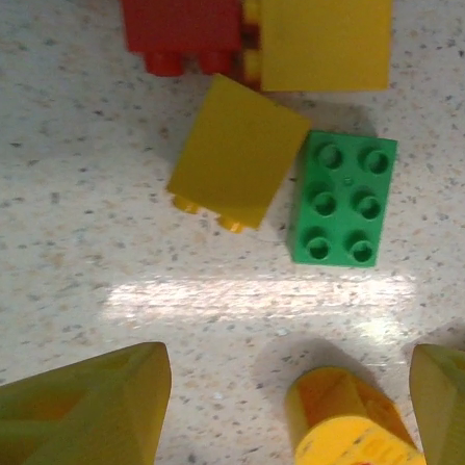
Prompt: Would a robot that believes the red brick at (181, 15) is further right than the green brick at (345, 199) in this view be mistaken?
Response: yes

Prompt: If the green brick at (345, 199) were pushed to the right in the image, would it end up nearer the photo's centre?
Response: no

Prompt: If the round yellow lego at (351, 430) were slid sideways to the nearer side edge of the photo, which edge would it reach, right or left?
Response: right

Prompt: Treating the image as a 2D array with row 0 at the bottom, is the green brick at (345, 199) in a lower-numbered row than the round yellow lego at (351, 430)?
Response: no

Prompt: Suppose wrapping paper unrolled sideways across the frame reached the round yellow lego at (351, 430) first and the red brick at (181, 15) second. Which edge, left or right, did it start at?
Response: right

